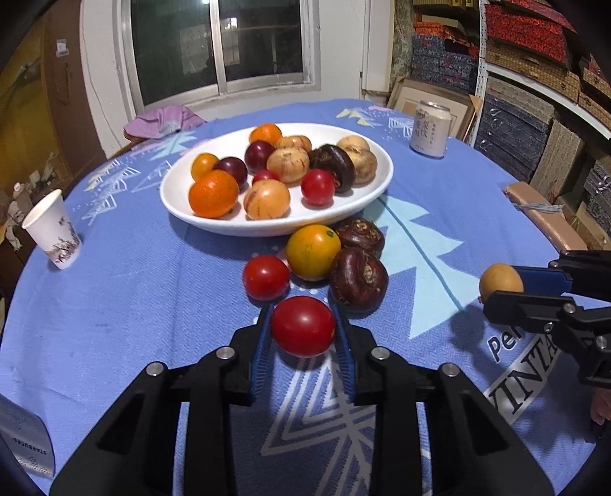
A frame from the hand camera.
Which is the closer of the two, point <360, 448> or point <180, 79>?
point <360, 448>
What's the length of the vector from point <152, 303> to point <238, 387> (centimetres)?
13 centimeters
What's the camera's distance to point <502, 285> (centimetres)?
9 centimeters
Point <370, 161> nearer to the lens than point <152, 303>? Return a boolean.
false
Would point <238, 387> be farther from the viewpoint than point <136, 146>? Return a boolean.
false
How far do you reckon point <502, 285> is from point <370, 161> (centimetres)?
17 centimeters
